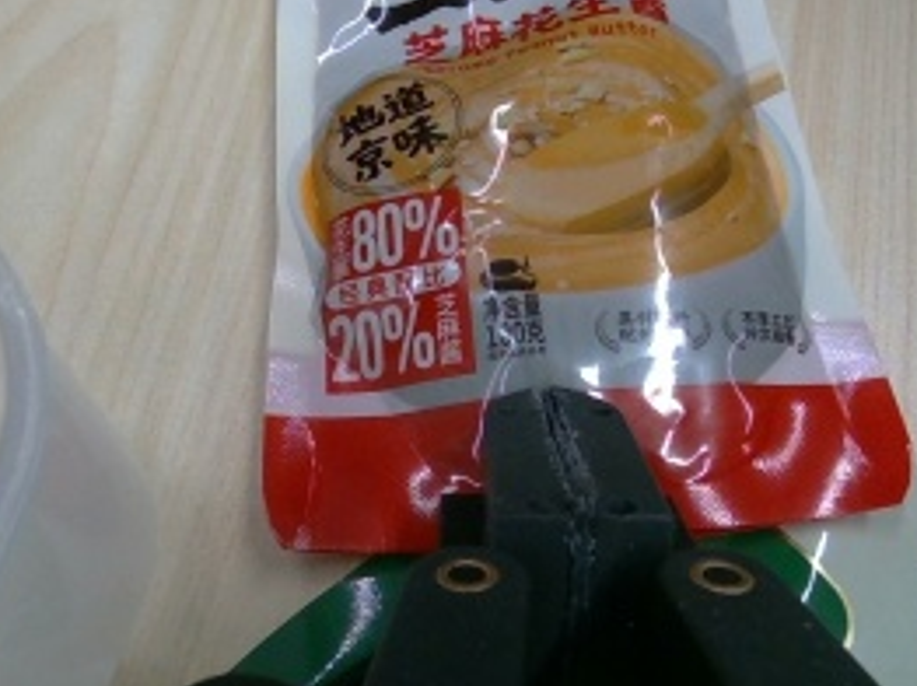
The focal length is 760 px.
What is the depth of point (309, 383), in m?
0.112
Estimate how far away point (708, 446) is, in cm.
10.4
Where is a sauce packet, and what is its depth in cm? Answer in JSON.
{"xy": [554, 229], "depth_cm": 11.1}
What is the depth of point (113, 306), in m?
0.125
